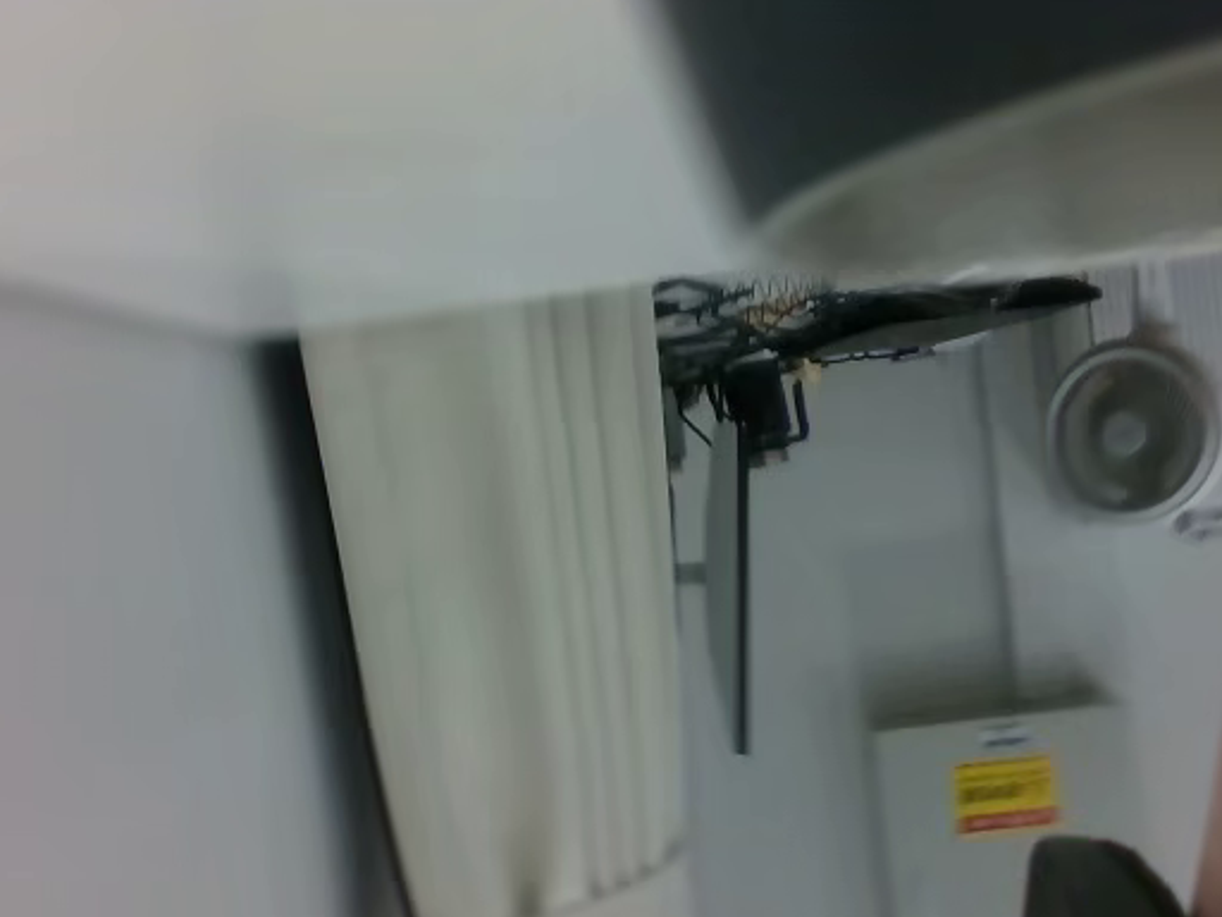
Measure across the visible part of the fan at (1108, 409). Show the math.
Physical span ≈ 28.0 cm
Edge pixels: (1049, 435), (1202, 369)
Span in pixels = √((1202 - 1049)² + (435 - 369)²) = 167 px
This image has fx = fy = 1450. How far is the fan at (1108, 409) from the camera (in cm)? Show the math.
Depth = focal length × physical span / span in pixels = 1450 × 28.0 / 167 = 243.1 cm
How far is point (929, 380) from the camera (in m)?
2.97
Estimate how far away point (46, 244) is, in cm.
44.8
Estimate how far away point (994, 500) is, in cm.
297.9
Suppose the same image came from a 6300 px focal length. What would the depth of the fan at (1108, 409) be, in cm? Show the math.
Depth = focal length × physical span / span in pixels = 6300 × 28.0 / 167 = 1056.3 cm
